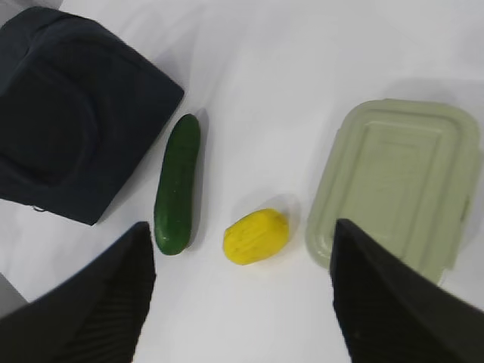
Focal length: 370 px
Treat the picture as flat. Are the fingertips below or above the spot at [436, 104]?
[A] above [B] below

B

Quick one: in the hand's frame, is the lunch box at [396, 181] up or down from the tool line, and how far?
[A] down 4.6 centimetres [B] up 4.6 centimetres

A

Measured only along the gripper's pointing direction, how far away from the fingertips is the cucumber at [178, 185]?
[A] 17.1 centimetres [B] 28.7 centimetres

B

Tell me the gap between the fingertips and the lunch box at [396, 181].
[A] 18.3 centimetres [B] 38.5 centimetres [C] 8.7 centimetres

A

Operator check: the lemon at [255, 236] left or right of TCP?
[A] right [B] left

A

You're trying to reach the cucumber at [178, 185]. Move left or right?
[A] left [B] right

A

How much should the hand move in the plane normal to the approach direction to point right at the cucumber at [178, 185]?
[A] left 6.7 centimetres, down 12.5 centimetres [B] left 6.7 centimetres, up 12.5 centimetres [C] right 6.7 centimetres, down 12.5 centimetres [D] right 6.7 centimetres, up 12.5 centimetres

A

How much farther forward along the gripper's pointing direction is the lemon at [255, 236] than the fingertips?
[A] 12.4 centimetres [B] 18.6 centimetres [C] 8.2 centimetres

B

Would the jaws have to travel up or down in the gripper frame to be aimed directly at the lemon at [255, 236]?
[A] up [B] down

B

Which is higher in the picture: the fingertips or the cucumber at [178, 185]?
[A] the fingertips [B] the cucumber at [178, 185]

B

